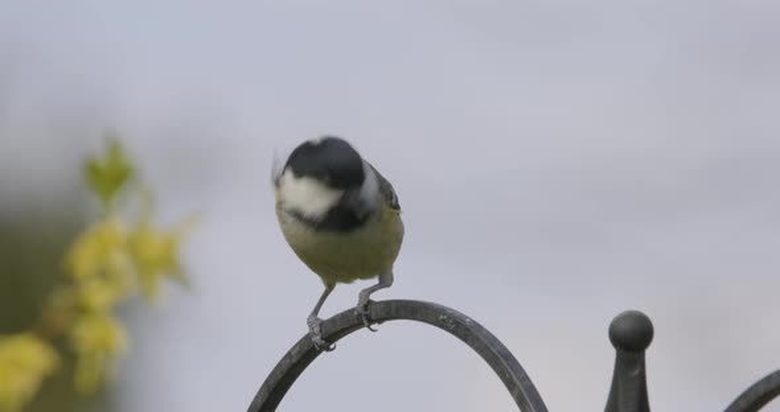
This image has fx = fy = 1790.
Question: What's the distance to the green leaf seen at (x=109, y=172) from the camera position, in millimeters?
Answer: 715 mm.

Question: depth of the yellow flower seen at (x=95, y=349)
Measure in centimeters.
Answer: 70.5 cm.

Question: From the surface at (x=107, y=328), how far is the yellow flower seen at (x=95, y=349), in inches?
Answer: 0.4 in.

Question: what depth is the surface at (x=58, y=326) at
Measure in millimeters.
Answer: 712 mm.

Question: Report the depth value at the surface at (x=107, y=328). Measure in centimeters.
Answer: 70.6 cm.

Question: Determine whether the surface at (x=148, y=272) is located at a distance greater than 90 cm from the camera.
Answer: No.

